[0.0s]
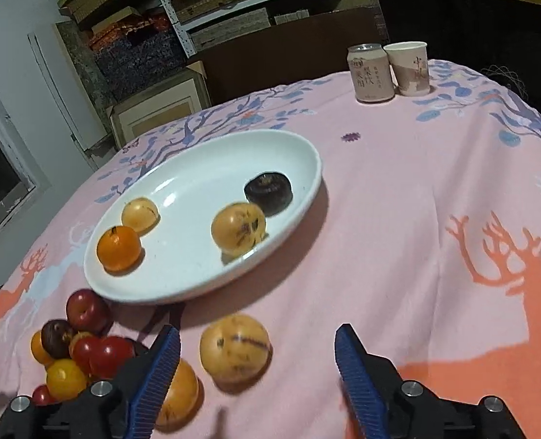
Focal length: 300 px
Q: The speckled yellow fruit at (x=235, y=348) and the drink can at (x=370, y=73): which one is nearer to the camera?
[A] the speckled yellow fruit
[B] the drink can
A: [A]
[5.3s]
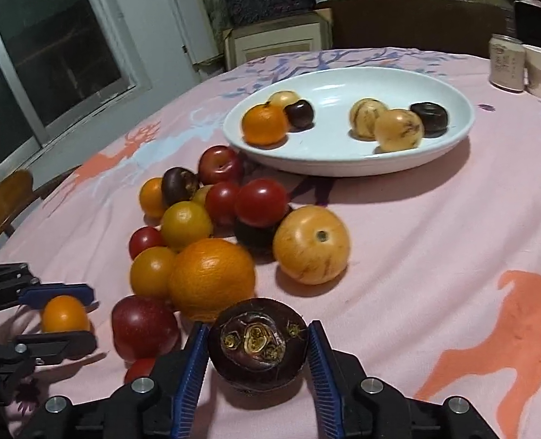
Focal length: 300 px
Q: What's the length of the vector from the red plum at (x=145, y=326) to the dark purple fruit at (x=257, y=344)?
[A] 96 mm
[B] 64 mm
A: [B]
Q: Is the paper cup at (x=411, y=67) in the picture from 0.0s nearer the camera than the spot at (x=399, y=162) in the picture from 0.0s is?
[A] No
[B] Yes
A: [A]
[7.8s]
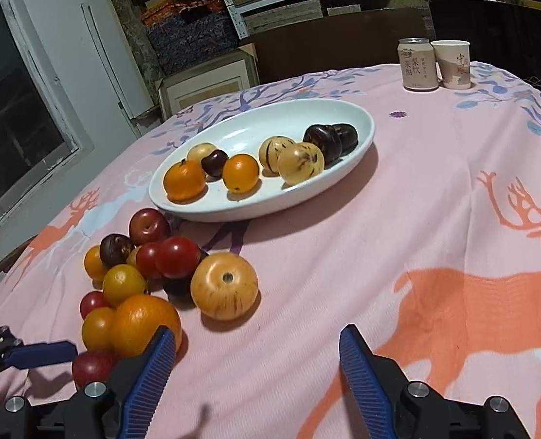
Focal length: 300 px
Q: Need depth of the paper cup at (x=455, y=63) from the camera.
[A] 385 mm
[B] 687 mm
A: [A]
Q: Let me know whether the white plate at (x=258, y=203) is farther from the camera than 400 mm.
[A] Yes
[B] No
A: [B]
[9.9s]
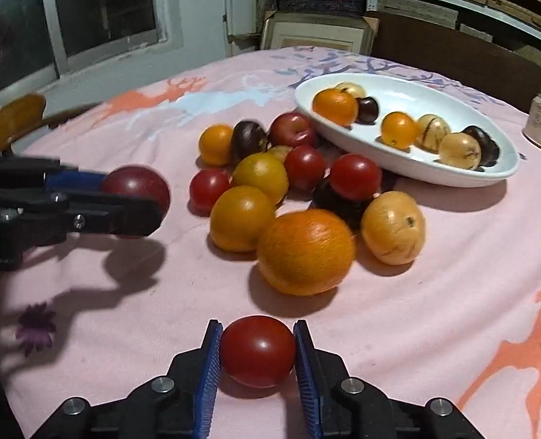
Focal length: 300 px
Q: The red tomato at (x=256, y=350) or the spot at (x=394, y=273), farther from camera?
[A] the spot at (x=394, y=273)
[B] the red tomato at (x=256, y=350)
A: [A]
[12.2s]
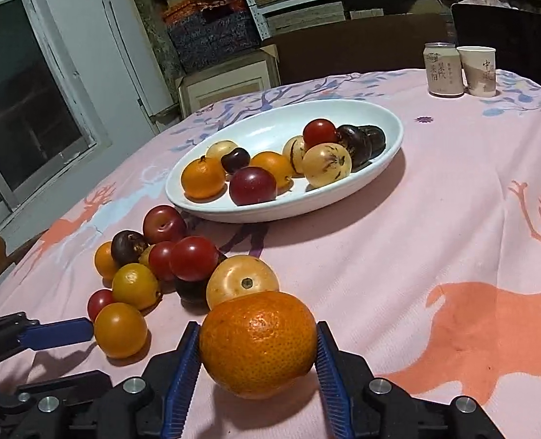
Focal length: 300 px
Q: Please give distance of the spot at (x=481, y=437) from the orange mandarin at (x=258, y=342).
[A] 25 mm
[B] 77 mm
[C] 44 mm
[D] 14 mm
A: [B]
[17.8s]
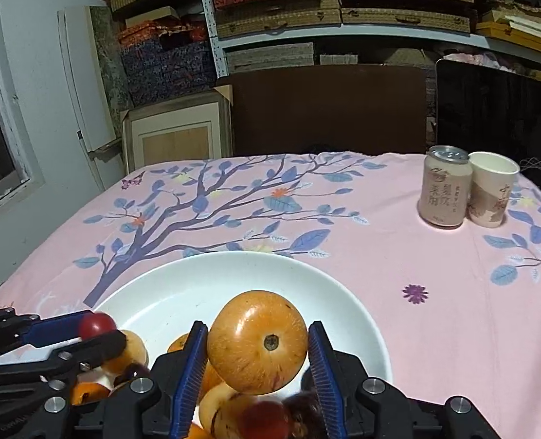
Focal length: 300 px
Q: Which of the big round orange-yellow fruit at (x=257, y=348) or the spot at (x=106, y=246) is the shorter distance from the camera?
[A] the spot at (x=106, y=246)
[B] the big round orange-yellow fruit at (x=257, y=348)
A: [B]
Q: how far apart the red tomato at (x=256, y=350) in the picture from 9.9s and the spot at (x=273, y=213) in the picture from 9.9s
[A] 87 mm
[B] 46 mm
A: [A]
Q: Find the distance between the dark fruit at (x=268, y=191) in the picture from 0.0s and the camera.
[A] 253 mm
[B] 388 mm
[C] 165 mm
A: [A]
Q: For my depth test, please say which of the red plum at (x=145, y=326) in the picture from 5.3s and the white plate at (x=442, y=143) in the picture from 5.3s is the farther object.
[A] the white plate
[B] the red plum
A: [A]
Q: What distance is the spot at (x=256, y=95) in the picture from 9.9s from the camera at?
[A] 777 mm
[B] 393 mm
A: [B]
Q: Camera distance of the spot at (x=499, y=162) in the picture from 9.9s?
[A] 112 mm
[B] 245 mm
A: [B]
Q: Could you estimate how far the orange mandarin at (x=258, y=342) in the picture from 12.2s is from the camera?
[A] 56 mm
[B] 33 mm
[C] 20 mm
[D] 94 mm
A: [D]
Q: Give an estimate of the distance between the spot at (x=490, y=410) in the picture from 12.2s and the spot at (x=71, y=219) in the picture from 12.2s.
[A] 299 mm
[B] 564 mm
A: [B]
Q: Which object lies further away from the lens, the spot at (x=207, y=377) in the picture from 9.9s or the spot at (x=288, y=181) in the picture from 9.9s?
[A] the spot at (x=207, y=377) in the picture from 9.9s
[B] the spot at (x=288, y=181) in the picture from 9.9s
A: [B]
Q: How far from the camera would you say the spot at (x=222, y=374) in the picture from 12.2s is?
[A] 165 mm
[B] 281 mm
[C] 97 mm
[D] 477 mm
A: [C]
